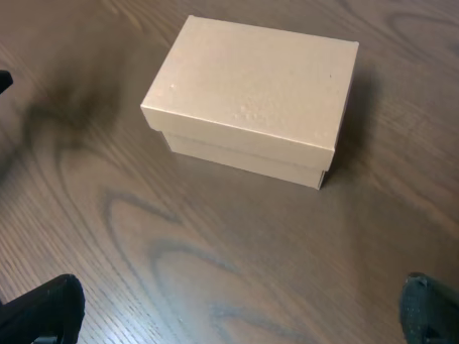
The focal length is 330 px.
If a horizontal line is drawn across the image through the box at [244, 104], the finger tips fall below it.
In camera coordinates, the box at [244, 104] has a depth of 12 inches.
